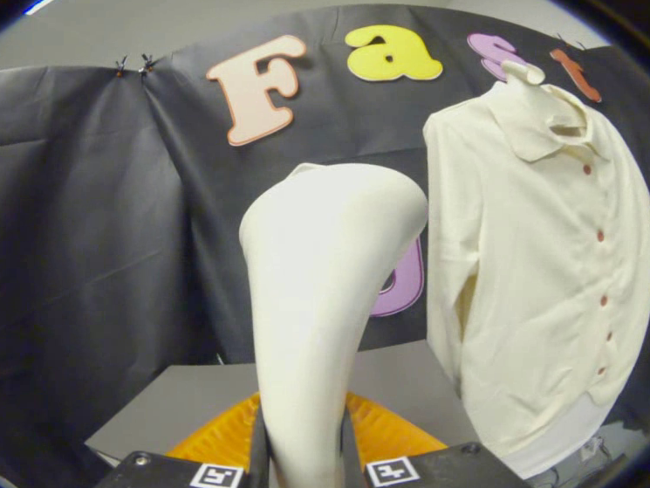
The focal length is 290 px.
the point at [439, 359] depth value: 15.1 in.
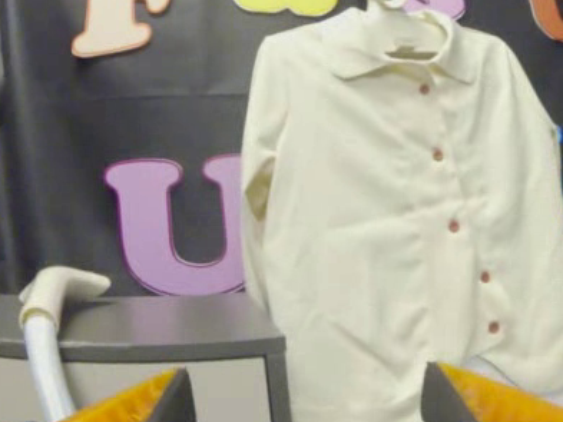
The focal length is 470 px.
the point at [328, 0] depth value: 37.2 in.
